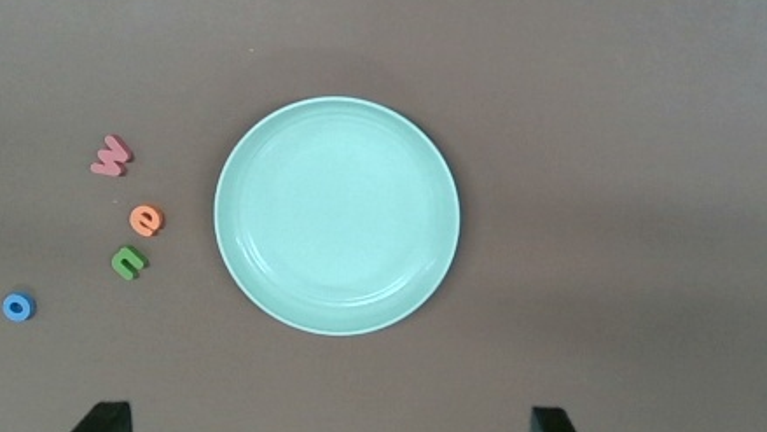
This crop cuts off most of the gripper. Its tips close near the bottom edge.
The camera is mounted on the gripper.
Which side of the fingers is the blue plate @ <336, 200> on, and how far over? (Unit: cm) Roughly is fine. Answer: 2 cm left.
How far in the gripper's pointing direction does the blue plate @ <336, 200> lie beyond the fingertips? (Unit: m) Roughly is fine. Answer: 0.40 m.
